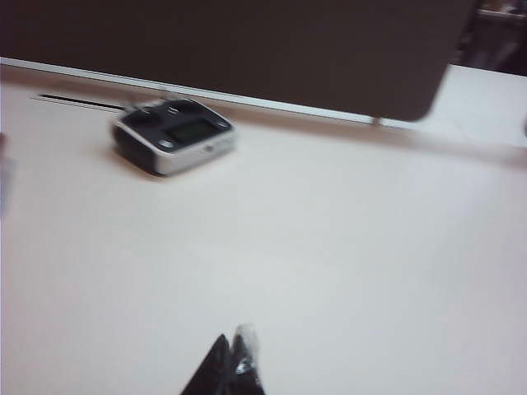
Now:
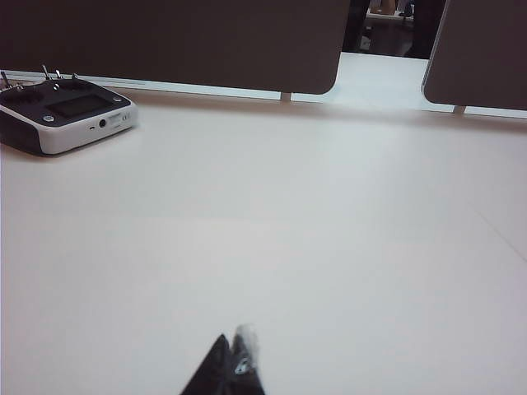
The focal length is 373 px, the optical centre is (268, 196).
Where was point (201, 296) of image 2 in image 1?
[290, 345]
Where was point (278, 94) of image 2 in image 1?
[369, 118]
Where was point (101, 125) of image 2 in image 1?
[209, 151]
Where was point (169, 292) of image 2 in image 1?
[263, 336]
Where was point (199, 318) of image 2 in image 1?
[289, 367]
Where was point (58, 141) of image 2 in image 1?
[173, 165]
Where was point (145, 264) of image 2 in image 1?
[243, 303]
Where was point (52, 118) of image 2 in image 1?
[170, 145]
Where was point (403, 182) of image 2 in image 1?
[492, 240]
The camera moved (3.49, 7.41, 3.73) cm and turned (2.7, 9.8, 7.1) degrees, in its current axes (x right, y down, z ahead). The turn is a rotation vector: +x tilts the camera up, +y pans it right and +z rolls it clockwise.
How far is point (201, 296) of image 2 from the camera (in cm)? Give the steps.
Same point in image 1: (290, 345)
Lens distortion: small
With the camera's turn undone = (290, 345) rotated by (-2.7, -9.8, -7.1) degrees = (246, 366)
Shift in y = 366 − 296 = 70 px
Pixels from centre = 366 − 196 = 170 px
Depth = (focal length × move down − pixels from centre × move ahead) ÷ shift = (373 × 7.41 − 170 × 3.73) ÷ 70 = (2763.93 − 634.1) ÷ 70 = 2129.83 ÷ 70 = 30.4 cm
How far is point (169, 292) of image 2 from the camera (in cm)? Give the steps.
Same point in image 1: (263, 336)
Lens distortion: small
With the camera's turn undone = (263, 336) rotated by (-2.7, -9.8, -7.1) degrees = (217, 362)
Shift in y = 362 − 292 = 70 px
Pixels from centre = 362 − 196 = 166 px
Depth = (focal length × move down − pixels from centre × move ahead) ÷ shift = (373 × 7.41 − 166 × 3.73) ÷ 70 = (2763.93 − 619.18) ÷ 70 = 2144.75 ÷ 70 = 30.6 cm
